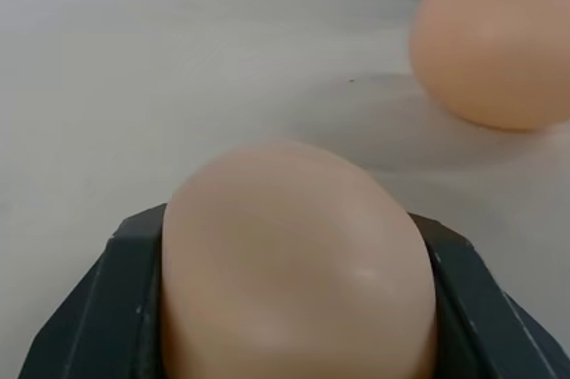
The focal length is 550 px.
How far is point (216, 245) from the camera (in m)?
0.071
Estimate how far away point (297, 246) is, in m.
0.068
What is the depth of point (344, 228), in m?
0.070
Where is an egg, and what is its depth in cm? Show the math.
Location: (300, 295)
Edges: (162, 304), (434, 304)
Apparent span = 434 - 162 = 272 px
Physical span ≈ 3.5 cm
Depth = focal length · physical span / apparent span = 550 · 3.5 / 272 = 7.1 cm
